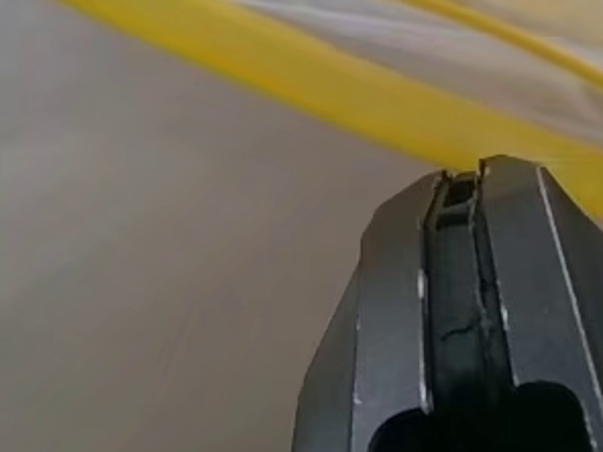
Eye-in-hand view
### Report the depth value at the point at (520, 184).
77 mm

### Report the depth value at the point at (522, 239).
69 mm

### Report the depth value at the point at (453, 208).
81 mm

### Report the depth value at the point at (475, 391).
63 mm

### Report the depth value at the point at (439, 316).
70 mm

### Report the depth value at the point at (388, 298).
73 mm

